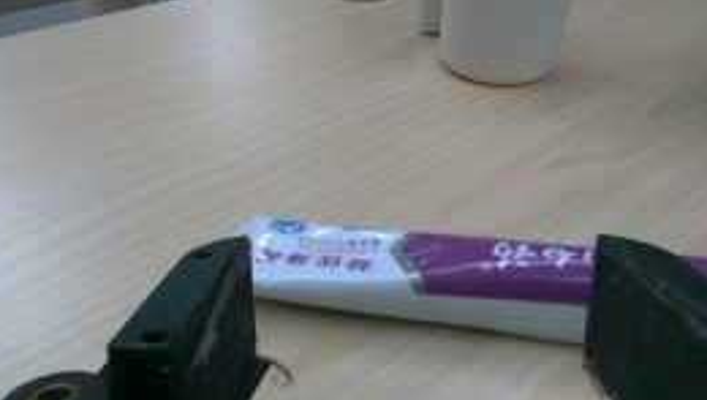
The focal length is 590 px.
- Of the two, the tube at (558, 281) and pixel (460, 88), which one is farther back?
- Pixel (460, 88)
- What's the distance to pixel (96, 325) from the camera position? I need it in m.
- About 0.19m
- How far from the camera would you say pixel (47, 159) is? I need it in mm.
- About 276mm
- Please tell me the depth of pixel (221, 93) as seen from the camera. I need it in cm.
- About 33cm
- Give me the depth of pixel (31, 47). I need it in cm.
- About 39cm
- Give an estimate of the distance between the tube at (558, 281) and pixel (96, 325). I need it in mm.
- About 146mm
